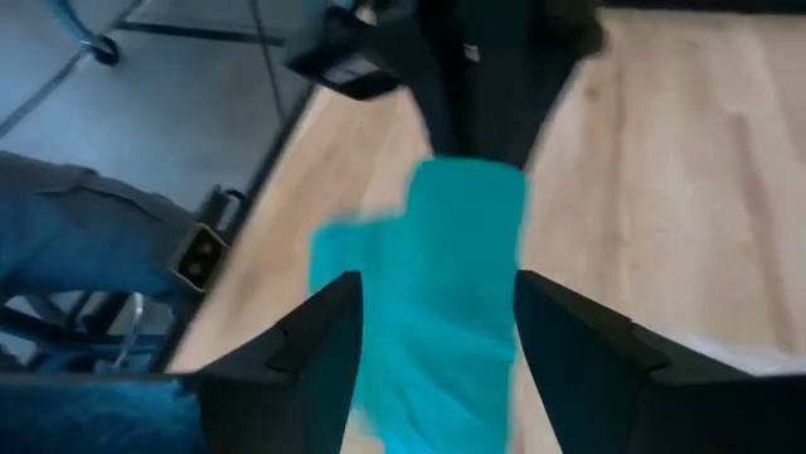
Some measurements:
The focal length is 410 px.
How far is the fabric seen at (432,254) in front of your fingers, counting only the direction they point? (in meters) To be level with the fabric seen at (432,254), the gripper must still advance 0.033 m.
